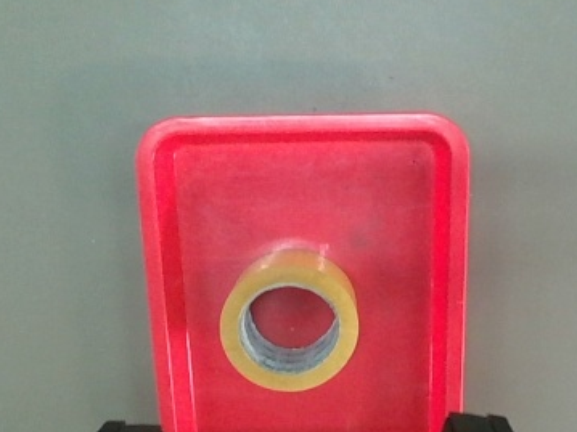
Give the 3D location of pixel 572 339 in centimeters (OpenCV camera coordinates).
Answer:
(25.6, 11.2, 53.6)

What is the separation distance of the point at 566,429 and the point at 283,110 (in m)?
0.391

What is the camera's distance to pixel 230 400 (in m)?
0.570

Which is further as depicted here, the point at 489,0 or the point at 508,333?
the point at 508,333

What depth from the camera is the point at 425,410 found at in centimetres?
55.8

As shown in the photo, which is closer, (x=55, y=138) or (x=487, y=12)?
(x=487, y=12)

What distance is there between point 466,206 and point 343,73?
148 millimetres

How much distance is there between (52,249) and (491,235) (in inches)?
15.01

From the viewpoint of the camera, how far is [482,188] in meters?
0.517

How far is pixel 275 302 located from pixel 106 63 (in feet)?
0.799

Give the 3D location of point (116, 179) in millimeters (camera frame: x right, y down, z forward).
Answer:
(-144, -31, 542)

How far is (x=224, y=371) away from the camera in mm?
565

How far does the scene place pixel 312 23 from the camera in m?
0.502

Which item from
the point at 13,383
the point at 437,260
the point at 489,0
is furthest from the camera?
the point at 13,383

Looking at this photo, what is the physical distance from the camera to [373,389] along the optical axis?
558mm

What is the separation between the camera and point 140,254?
554mm

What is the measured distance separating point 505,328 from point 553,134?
175 millimetres

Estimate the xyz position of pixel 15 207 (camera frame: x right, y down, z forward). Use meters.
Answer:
(-0.233, -0.006, 0.555)

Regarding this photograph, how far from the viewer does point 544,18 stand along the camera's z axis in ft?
1.593

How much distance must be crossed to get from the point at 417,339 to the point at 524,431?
13.9 cm

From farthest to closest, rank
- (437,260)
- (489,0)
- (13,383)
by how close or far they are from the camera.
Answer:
(13,383)
(437,260)
(489,0)

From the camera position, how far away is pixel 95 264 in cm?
55.9

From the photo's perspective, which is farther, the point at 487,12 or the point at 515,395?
the point at 515,395
